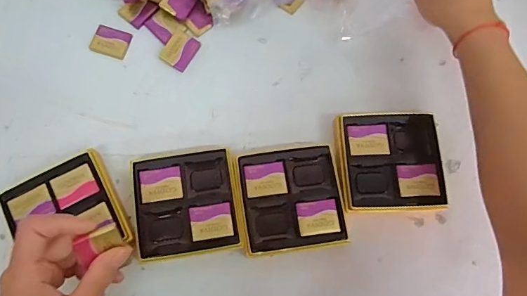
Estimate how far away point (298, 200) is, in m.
0.379
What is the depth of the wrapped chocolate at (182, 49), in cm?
44.4
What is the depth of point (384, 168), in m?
0.391
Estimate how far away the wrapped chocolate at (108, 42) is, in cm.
44.9
